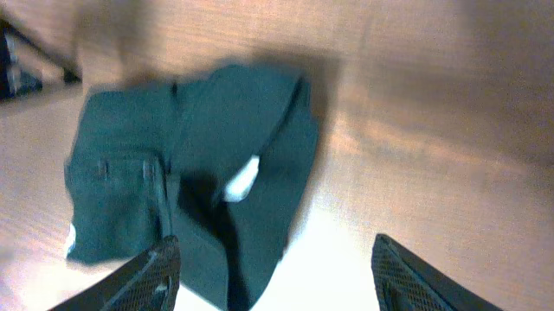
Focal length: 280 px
**Question:** How far is the spot at pixel <538, 136> from where the picture was taken? Use centimeters.
**Answer:** 20.5 centimeters

**Question:** Need the farther of the spot at pixel <302, 202> and the spot at pixel <44, 167> from the camera.
**Answer:** the spot at pixel <44, 167>

**Question:** Tell me the distance from the viewpoint to the spot at pixel <410, 117>. Use centimeters.
**Answer:** 22.6 centimeters

